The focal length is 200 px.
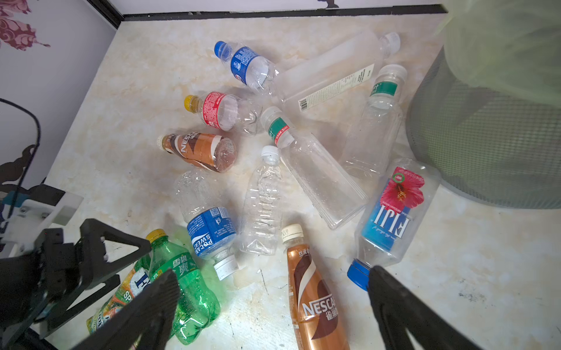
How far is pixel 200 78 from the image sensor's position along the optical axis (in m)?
0.44

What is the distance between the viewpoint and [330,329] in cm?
21.9

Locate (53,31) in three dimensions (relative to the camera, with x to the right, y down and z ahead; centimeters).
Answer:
(-55.4, -31.9, 49.6)

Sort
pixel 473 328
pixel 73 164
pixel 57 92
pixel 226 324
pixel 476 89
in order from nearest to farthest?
1. pixel 476 89
2. pixel 473 328
3. pixel 226 324
4. pixel 73 164
5. pixel 57 92

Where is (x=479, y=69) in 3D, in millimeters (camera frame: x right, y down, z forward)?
(151, -66, 143)

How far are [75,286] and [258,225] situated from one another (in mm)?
216

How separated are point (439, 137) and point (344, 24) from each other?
0.28 metres

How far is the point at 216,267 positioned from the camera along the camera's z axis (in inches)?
11.00

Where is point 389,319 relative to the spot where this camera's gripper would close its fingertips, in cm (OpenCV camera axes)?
(4.9, 0.9, -1.4)

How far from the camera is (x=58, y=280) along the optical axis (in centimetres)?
18.5

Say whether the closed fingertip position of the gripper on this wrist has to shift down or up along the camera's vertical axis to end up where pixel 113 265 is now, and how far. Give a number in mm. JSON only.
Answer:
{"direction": "down", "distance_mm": 51}

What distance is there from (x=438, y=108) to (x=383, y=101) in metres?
0.06

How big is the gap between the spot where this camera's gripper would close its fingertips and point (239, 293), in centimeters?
25.6

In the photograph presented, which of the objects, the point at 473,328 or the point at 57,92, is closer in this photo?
the point at 473,328

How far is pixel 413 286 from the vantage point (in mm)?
255

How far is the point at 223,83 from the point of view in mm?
419

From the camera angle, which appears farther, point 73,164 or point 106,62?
point 106,62

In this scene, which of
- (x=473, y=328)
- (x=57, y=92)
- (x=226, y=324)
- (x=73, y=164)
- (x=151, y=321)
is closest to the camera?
(x=151, y=321)

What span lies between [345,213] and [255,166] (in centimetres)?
17.6

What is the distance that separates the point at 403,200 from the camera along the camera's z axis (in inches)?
9.24

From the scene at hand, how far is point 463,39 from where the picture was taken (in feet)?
0.49

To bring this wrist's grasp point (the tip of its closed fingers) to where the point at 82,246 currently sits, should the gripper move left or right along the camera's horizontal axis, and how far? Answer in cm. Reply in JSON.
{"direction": "left", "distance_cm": 19.6}

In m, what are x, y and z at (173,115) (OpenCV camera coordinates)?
(-0.216, -0.104, 0.431)

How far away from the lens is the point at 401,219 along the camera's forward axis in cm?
23.1

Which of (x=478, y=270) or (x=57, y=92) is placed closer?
(x=478, y=270)

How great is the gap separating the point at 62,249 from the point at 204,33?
47.3 cm

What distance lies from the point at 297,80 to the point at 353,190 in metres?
0.19
